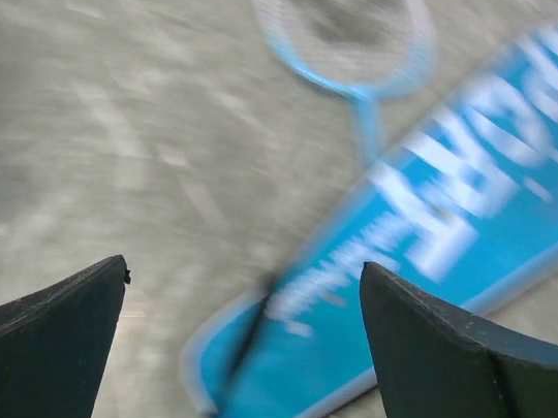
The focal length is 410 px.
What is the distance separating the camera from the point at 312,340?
1.052 ft

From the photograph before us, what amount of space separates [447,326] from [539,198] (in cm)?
43.7

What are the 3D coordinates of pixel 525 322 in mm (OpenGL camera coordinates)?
(262, -121, -436)

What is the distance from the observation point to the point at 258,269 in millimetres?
387

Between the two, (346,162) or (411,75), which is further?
(411,75)

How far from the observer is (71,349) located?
0.338 ft

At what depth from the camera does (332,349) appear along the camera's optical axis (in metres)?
0.321

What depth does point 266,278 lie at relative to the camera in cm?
38.7

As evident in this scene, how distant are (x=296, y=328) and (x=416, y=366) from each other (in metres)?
0.234

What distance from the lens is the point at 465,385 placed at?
0.075 metres

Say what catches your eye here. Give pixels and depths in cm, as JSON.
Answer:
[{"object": "cover", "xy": [414, 250], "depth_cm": 37.4}]

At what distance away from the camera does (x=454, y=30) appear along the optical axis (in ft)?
1.746

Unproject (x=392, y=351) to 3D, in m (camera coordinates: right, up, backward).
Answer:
(0.032, -0.040, -0.114)

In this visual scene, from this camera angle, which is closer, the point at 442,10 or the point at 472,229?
the point at 472,229

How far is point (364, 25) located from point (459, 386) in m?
0.483

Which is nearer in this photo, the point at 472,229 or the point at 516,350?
the point at 516,350

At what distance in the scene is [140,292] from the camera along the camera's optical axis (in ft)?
1.171

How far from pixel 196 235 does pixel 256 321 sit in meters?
0.108
